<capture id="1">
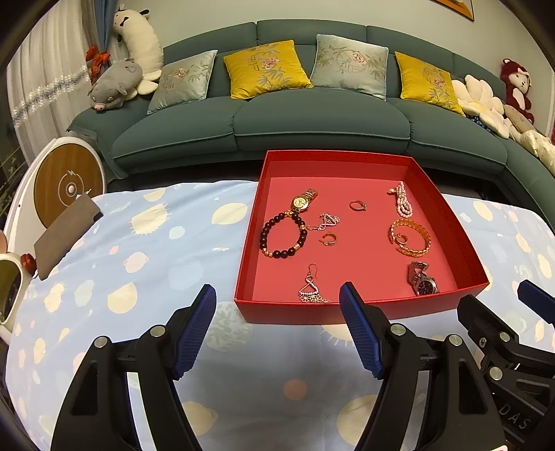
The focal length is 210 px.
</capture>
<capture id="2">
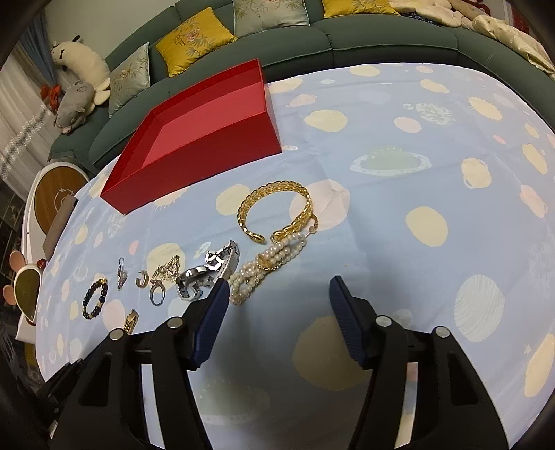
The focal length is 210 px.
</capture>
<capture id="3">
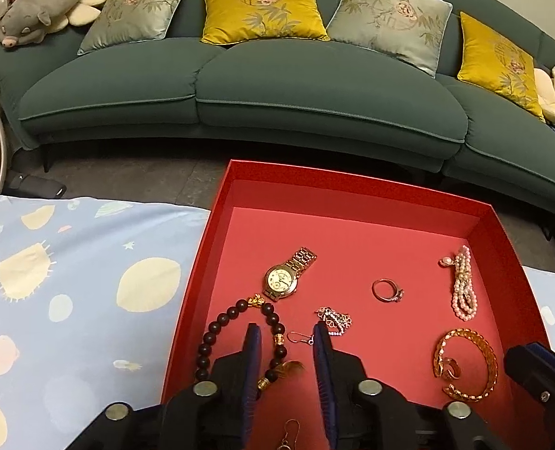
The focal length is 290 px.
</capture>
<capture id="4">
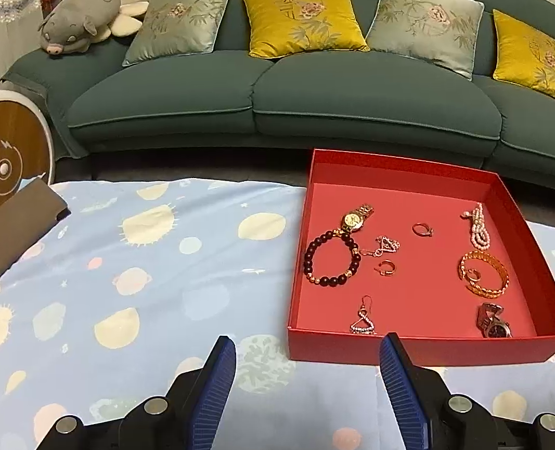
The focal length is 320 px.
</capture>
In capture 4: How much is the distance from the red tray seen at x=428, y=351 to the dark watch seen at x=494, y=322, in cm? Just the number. 8.5
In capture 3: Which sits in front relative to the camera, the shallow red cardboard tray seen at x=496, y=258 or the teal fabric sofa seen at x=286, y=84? shallow red cardboard tray
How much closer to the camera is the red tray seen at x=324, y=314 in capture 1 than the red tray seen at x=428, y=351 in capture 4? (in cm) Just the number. 4.0
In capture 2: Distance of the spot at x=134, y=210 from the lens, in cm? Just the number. 24.4
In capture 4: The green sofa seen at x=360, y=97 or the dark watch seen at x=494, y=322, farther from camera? green sofa
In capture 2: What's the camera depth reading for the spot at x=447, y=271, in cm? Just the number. 10.3
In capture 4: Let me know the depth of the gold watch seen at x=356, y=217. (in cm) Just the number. 33.4
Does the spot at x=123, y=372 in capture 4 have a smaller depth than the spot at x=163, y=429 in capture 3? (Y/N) N.
